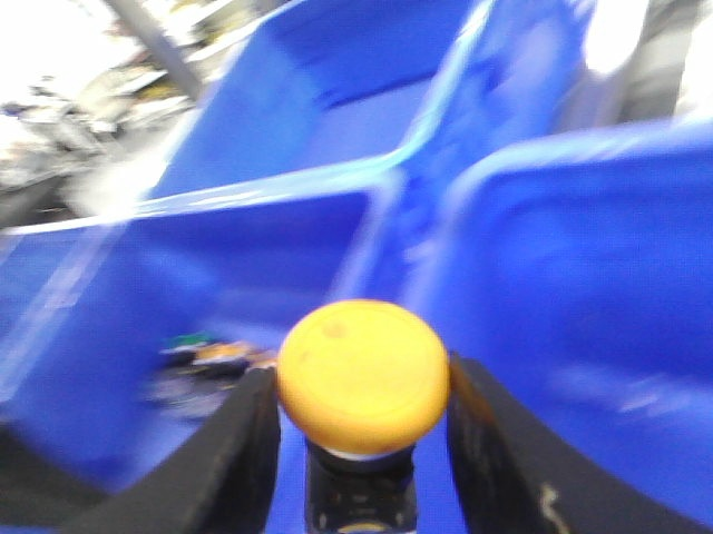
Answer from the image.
[request] Would you mind estimating how wide the yellow button @ (362,366) is?
Options: 8mm | 33mm | 13mm | 21mm
[reply] 33mm
[request] Quick one: depth of the yellow button @ (362,366)?
Options: 254mm | 105mm | 68mm | 163mm
[reply] 105mm
